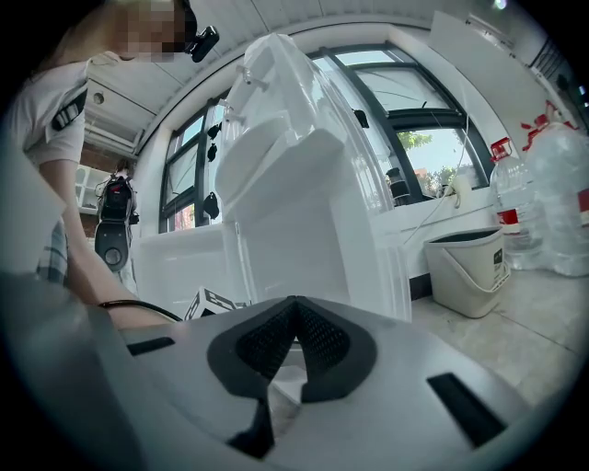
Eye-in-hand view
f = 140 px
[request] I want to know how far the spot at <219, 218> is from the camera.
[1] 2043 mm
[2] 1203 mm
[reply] 2
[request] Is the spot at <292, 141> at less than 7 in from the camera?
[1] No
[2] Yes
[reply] 2
